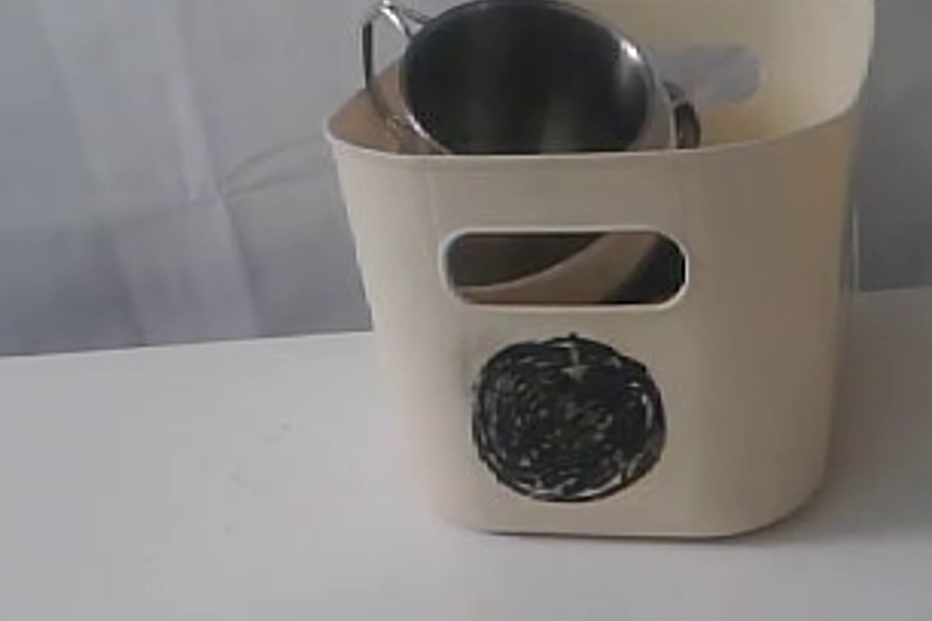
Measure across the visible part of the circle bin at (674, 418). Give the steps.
Actual span ≈ 15.7 cm
Edges: (360, 260), (842, 260)
Span in the image = 842 − 360 = 482 px
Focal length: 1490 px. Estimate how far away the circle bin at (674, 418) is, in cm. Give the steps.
Distance from the camera = focal length × actual span / span in the image = 1490 × 15.7 / 482 = 48.5 cm
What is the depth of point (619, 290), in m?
0.479
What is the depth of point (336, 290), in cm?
79.3
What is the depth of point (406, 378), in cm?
51.3
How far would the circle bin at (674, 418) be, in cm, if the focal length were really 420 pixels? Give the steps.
Distance from the camera = focal length × actual span / span in the image = 420 × 15.7 / 482 = 13.7 cm
